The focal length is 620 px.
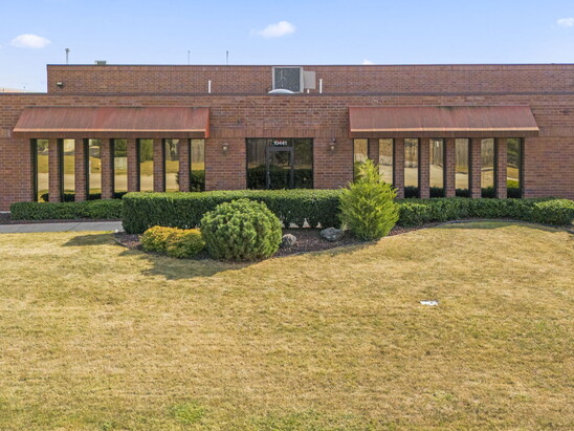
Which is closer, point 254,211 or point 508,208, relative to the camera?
point 254,211

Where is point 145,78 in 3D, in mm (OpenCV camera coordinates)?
(-6673, -6470, 29080)

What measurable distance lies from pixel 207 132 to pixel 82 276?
26.8 ft

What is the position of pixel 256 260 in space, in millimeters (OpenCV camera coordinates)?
(-648, 946, 13142)

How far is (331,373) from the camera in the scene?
7.87 metres

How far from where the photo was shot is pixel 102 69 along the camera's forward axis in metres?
28.9

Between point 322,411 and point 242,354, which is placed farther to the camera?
point 242,354

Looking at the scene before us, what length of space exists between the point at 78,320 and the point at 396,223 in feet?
30.3

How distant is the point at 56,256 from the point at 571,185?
49.2 feet

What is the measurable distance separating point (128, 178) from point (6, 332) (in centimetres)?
1091

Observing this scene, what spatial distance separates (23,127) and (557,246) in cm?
1561

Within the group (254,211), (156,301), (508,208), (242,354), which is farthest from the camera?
(508,208)

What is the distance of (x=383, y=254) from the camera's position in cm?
1357

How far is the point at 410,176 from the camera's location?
63.9 ft

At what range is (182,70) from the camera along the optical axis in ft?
94.8

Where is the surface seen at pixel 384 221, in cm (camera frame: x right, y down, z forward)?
(233, 15, 1463)

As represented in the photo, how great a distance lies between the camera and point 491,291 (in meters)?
11.0

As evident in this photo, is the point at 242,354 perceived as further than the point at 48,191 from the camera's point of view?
No

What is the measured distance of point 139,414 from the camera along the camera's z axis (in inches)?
271

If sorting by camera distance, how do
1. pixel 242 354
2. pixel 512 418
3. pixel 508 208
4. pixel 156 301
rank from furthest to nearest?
pixel 508 208 > pixel 156 301 > pixel 242 354 > pixel 512 418

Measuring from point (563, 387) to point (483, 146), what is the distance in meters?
13.0

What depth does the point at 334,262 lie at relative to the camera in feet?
42.6

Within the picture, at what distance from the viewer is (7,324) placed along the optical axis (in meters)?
9.72
